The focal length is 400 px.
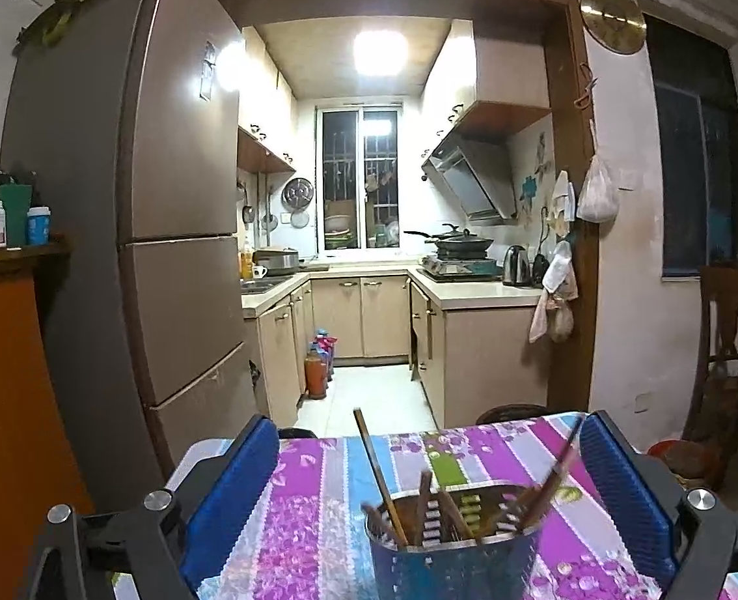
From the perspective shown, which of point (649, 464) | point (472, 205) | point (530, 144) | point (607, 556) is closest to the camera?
point (649, 464)

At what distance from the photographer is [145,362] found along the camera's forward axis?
75.4 centimetres

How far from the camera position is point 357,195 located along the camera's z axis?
3.628m

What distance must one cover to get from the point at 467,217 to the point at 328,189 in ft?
4.490

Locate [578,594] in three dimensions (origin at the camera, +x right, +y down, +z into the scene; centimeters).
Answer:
(20.6, 31.4, 29.4)

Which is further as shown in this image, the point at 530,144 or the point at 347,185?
the point at 347,185

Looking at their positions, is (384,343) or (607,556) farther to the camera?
(384,343)

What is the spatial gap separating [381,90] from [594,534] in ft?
11.538

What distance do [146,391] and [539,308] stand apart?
145.8 cm

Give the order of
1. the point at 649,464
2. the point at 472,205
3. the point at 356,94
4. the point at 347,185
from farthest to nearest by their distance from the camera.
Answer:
1. the point at 347,185
2. the point at 356,94
3. the point at 472,205
4. the point at 649,464

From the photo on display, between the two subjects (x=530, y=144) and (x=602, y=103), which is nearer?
(x=602, y=103)

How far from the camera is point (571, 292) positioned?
1444mm

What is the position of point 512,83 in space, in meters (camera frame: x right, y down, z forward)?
(0.614, -0.984, 1.532)

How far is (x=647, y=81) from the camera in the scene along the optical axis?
4.100 feet

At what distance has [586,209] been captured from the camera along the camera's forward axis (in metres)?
1.292

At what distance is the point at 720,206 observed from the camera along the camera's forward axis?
4.729 ft

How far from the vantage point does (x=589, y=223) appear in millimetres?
1368

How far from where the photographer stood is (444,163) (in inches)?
104.59

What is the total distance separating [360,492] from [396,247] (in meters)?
3.291

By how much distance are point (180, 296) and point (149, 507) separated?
925 mm

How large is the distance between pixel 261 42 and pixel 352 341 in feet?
7.651

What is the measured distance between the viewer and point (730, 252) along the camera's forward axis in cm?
149.8

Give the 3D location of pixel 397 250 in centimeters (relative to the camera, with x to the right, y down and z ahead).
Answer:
(26.4, -45.7, 369.4)
